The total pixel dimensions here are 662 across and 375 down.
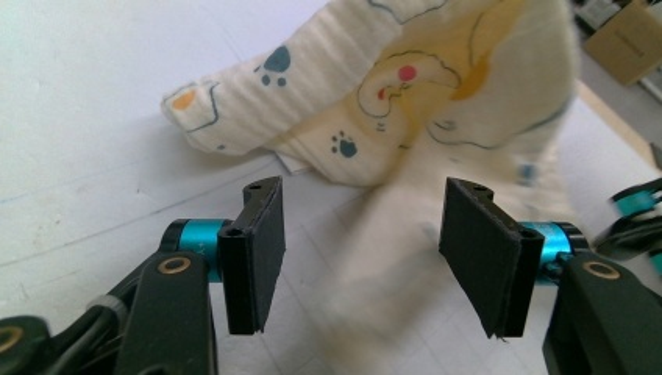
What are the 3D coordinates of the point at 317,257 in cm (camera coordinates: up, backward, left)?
(-3.1, -15.1, 0.6)

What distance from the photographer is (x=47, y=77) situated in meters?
0.148

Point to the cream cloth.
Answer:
[406, 100]

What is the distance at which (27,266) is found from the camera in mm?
111

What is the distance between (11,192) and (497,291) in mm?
159

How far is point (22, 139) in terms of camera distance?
13.1 centimetres

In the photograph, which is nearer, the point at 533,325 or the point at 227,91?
the point at 227,91

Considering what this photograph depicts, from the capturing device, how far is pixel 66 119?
14.1cm

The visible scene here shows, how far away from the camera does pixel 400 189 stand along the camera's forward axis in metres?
0.184

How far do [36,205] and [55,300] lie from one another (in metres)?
0.036

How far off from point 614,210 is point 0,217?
36.5cm

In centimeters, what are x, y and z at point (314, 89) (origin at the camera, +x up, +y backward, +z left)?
(4.0, -13.8, 0.7)

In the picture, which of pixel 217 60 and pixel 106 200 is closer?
pixel 106 200

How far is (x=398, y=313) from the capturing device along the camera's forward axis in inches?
5.94

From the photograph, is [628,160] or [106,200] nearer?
[106,200]

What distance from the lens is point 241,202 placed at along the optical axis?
0.151m

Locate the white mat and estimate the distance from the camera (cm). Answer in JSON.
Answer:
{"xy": [94, 117], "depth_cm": 14.6}

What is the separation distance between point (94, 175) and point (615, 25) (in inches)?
124.96

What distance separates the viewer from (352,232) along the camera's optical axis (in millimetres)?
164
